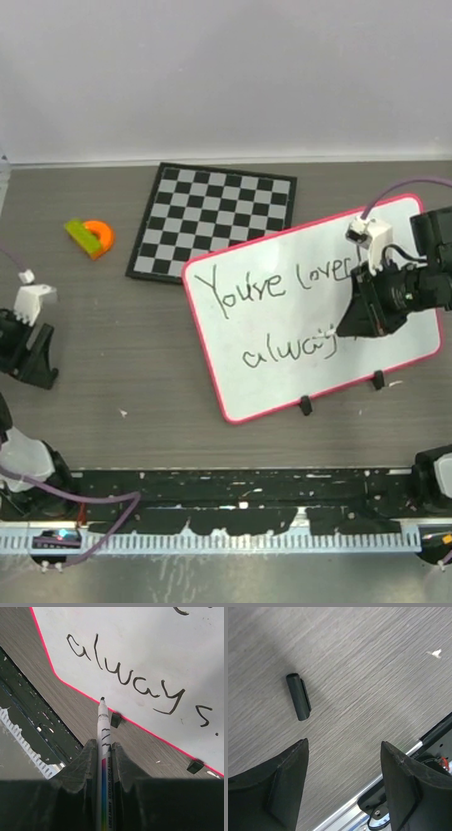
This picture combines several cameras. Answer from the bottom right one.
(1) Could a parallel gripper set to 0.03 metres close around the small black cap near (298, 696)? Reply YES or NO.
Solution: YES
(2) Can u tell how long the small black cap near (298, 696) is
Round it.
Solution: Roughly 0.04 metres at its longest.
